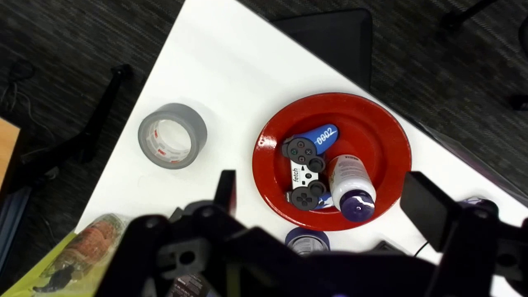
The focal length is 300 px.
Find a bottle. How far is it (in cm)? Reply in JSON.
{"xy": [350, 177], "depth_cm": 45.5}
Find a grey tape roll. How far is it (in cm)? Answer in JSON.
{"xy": [173, 135], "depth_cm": 53.9}
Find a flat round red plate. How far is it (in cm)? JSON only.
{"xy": [371, 119], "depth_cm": 48.4}
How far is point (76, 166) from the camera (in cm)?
148.6
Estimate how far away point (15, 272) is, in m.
1.779
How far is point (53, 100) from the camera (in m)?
1.370
